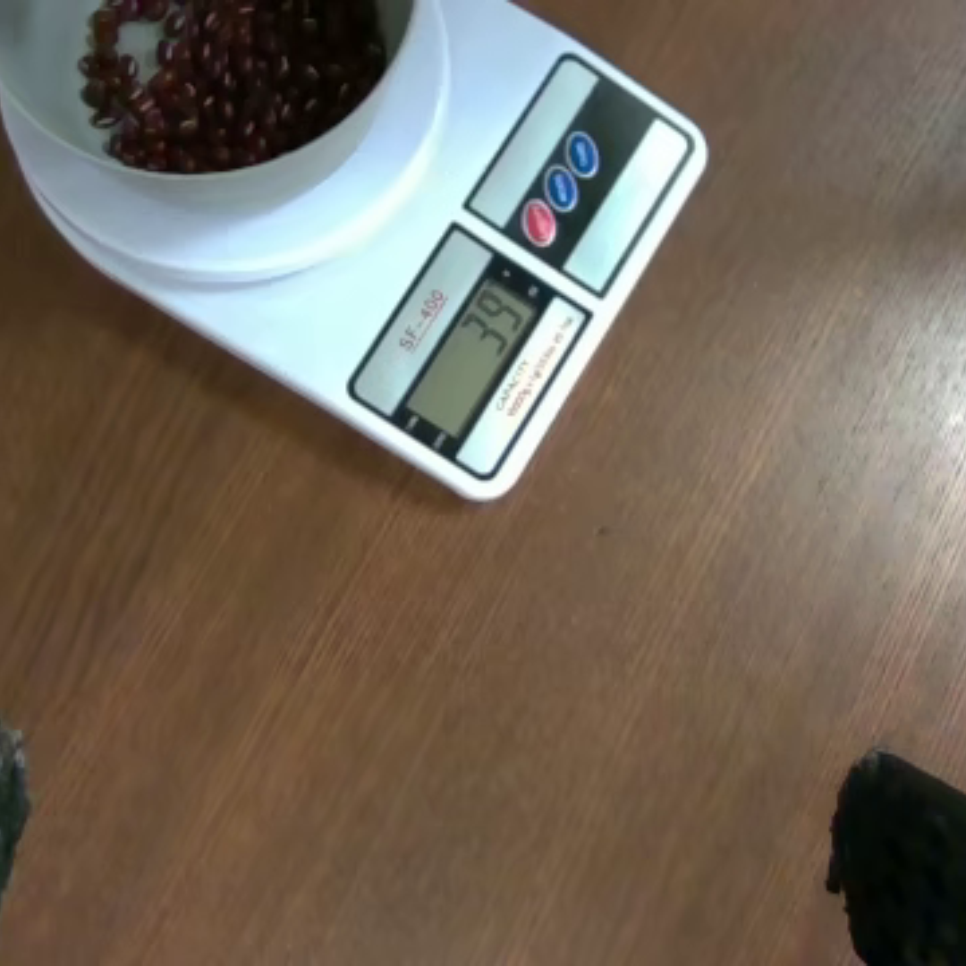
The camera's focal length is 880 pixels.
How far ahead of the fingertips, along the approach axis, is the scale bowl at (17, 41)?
~7.7 in
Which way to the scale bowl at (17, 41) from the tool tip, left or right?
Left
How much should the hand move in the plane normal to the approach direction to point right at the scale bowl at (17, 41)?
Left by 4.6 in and up by 3.0 in
